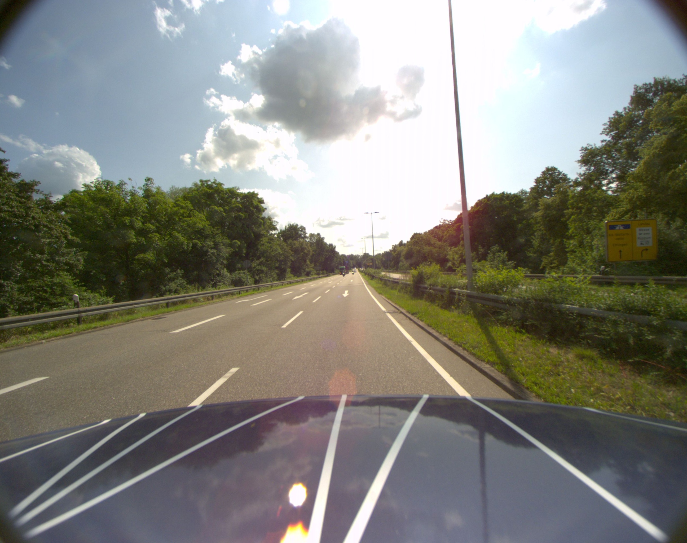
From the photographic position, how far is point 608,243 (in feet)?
43.2

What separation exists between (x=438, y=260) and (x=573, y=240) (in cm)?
1895

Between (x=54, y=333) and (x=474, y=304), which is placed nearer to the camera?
(x=474, y=304)

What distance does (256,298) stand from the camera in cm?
1897

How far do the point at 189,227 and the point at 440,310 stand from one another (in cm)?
2171

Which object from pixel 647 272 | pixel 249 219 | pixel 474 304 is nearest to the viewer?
pixel 474 304

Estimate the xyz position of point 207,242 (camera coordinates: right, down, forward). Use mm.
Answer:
(-12797, -2910, 22449)

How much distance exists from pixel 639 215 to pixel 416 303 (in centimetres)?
1976

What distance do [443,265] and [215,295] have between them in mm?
39264

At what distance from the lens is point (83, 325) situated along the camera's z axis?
8959mm

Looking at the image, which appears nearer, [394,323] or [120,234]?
[394,323]

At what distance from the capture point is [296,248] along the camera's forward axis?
54.8 m

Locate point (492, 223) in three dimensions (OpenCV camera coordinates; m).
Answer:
(30.71, -10.42, 50.11)

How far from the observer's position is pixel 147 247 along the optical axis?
17.7 metres

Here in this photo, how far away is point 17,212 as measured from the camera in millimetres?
9193

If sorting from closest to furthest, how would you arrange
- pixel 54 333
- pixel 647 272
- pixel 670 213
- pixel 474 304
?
pixel 474 304, pixel 54 333, pixel 647 272, pixel 670 213

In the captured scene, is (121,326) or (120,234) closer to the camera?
(121,326)

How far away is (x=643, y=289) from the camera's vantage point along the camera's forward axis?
1221 cm

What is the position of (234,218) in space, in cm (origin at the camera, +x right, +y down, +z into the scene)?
(-1475, -744, 3235)

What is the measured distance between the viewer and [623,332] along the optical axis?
10.2ft

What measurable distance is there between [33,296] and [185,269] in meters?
12.4

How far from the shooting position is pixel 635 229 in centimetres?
1315

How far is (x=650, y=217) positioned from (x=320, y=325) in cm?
2418
